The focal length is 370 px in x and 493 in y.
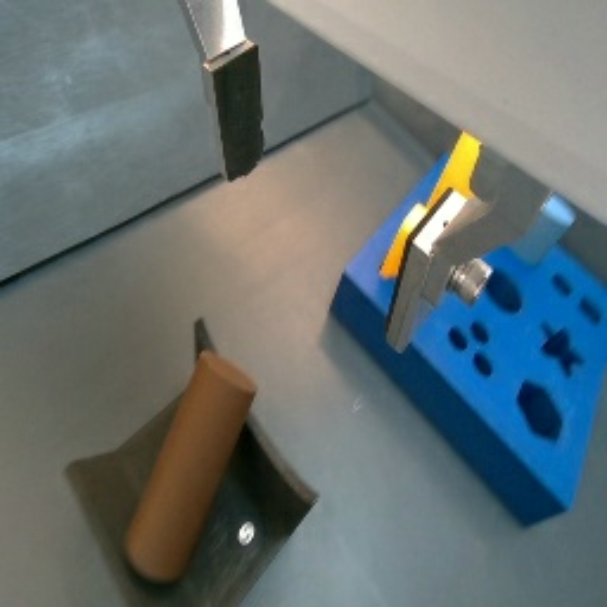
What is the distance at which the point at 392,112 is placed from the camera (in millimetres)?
559

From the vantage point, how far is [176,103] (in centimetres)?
39.0

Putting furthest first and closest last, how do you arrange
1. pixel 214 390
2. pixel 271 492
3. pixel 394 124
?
1. pixel 394 124
2. pixel 271 492
3. pixel 214 390

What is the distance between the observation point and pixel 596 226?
436 mm

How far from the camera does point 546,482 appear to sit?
0.288 metres

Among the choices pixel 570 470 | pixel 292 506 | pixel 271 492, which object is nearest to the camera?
pixel 292 506

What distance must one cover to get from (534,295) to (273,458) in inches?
12.15

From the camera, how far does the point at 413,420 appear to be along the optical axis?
345mm

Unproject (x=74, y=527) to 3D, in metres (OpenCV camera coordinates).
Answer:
(-0.153, 0.116, 0.252)

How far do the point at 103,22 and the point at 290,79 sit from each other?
8.67 inches

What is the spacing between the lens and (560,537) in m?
0.325

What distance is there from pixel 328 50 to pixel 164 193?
0.286 metres

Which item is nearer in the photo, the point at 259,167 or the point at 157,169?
the point at 157,169

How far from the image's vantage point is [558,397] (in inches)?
12.93

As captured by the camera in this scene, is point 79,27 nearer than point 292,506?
No

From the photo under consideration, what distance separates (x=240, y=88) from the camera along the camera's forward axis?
5.54 inches

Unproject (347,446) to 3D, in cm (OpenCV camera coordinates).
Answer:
(4.4, 9.3, 32.0)

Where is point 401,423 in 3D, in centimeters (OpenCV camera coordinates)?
(9.7, 8.3, 34.1)

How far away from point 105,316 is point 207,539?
0.170 metres

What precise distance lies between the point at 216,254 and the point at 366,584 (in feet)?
0.851

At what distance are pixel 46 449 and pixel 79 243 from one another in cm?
14.9

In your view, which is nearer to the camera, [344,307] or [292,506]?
[292,506]

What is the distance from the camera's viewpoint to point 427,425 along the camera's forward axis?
346 mm
